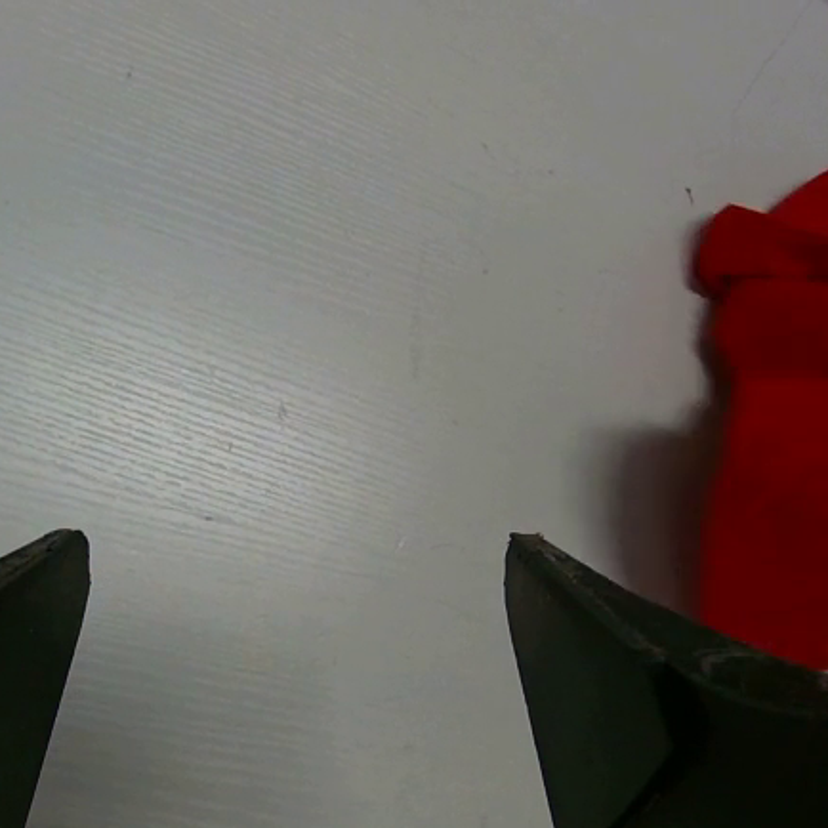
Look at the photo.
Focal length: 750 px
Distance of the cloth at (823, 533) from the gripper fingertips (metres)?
Roughly 0.270 metres.
